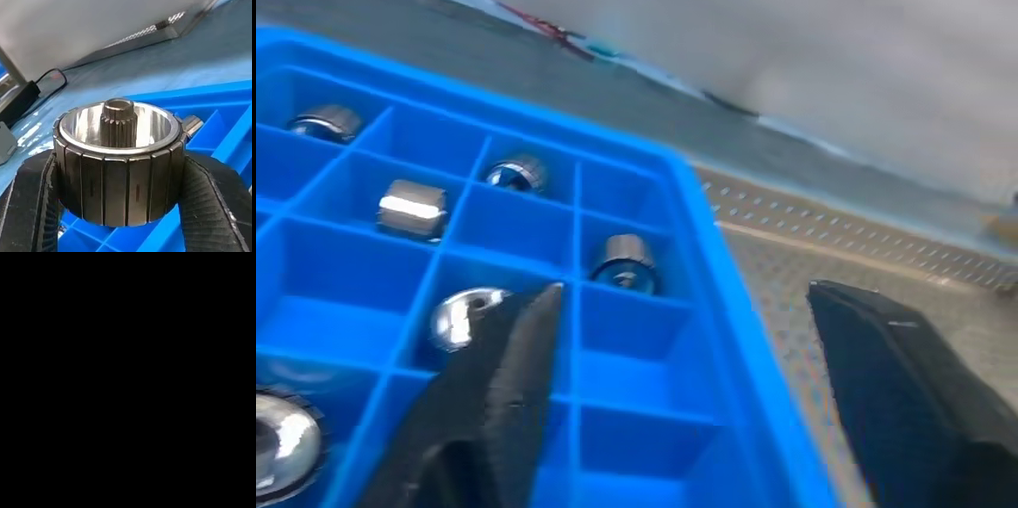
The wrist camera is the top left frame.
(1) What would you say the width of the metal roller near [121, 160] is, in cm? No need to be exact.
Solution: Width-wise, the metal roller near [121, 160] comes in at 3 centimeters.
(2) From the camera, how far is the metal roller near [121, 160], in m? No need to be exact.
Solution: The range from the camera to the metal roller near [121, 160] is 0.08 meters.
